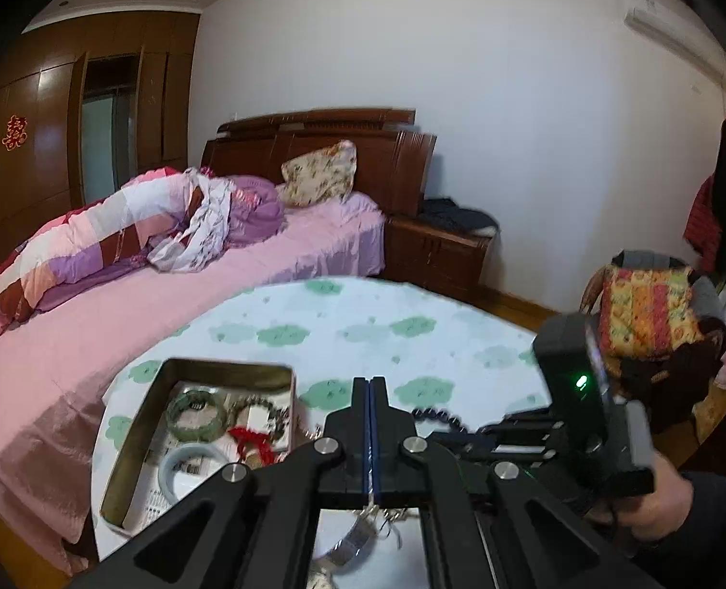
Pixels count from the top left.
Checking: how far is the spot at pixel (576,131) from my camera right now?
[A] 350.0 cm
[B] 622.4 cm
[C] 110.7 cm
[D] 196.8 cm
C
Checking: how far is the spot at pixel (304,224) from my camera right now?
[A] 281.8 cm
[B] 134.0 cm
B
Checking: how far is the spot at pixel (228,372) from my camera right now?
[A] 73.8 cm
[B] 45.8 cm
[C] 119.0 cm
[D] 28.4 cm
D
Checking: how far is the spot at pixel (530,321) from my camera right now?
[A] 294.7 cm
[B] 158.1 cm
B
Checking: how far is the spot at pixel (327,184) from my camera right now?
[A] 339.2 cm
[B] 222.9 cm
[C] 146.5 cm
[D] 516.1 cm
C
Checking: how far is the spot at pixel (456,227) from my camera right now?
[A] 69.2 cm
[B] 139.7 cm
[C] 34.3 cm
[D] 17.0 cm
B
